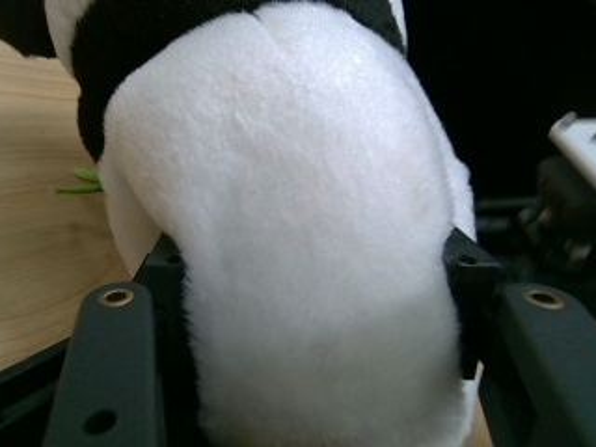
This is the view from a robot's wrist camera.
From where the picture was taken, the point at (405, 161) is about 80 mm away.
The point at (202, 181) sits 76 mm from the camera.
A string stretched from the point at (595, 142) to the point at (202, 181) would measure 205 mm.
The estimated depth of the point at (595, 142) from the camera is 203 mm.
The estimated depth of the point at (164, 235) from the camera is 83 mm.
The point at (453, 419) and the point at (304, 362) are 31 mm apart.
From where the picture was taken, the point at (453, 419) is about 78 mm away.
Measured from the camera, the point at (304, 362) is 71 mm away.
